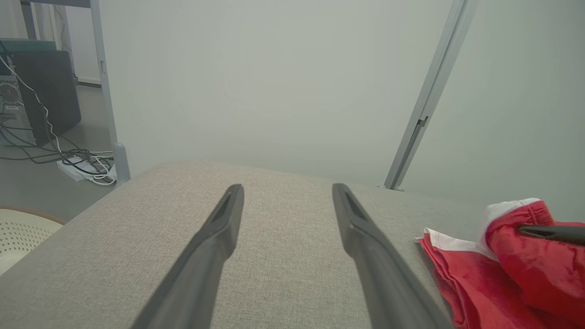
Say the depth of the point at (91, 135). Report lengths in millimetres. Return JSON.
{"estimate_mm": 1347}
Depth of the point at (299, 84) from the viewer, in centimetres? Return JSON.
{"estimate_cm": 65.9}
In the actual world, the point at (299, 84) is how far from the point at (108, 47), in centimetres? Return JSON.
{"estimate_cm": 54.3}
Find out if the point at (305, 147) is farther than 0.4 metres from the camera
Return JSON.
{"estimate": true}
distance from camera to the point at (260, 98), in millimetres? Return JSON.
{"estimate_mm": 675}
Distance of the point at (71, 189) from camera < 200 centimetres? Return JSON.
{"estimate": true}
